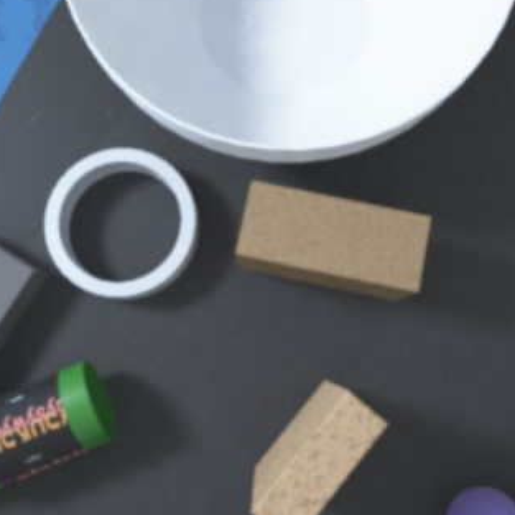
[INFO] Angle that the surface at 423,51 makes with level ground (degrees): 43
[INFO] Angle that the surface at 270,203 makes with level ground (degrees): 0
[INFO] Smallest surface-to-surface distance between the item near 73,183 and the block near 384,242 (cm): 3.1
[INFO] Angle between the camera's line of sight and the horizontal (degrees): 82
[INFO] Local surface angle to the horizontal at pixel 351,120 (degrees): 42
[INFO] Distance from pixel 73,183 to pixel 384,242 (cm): 19.4
